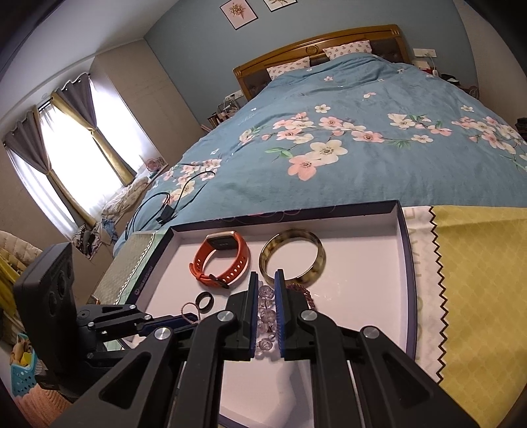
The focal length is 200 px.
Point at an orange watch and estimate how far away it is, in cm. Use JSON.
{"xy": [231, 239], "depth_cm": 21.9}
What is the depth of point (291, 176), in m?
0.40
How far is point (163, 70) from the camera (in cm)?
192.3
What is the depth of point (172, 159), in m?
2.28
